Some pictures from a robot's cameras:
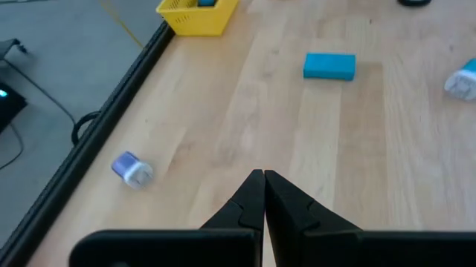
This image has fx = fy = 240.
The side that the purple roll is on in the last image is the left.
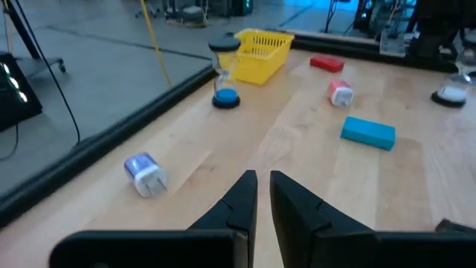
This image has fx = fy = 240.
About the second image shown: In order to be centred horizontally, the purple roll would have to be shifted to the right.
